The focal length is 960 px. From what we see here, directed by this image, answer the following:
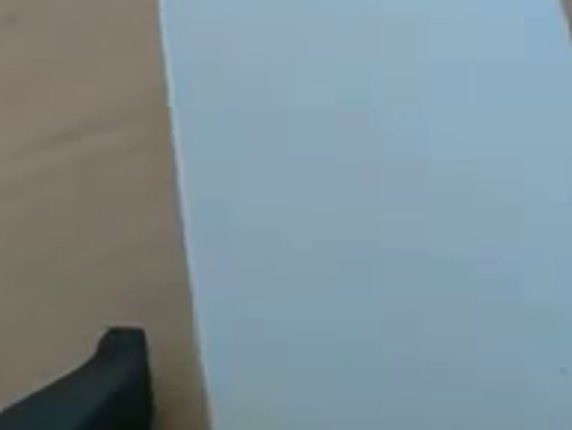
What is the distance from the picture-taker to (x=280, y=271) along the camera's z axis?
103 millimetres

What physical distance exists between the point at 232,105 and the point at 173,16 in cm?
1.5

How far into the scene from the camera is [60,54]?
0.393ft

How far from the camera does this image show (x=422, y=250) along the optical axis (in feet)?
0.337

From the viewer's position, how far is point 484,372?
0.318ft

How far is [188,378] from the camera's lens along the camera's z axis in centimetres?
10.3

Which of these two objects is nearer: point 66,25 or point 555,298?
point 555,298

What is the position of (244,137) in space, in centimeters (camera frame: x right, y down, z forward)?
(-0.5, -0.9, 11.0)

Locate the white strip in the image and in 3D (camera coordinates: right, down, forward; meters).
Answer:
(395, 215), at (0.012, 0.000, 0.105)

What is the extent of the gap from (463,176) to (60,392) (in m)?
0.048

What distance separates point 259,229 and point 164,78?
25 mm

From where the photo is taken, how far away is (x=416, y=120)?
10.9 centimetres

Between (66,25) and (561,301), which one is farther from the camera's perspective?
(66,25)

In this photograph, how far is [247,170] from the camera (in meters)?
0.109

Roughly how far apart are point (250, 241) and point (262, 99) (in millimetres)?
18

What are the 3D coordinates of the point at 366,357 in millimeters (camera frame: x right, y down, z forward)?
(8, 15, 99)

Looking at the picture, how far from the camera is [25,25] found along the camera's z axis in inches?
4.80
